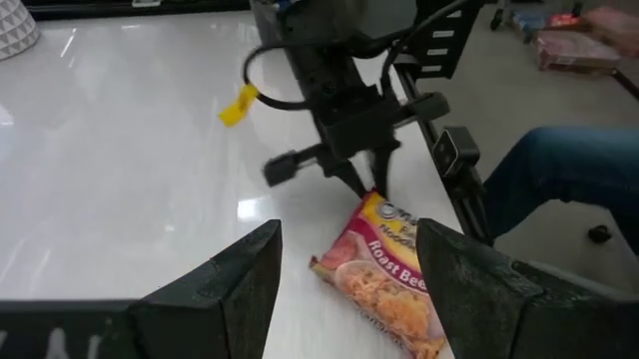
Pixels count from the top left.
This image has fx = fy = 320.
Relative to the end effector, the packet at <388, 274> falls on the right.
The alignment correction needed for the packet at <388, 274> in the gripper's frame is 4 centimetres to the right and 11 centimetres down.
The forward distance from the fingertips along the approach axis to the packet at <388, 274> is 13 centimetres.
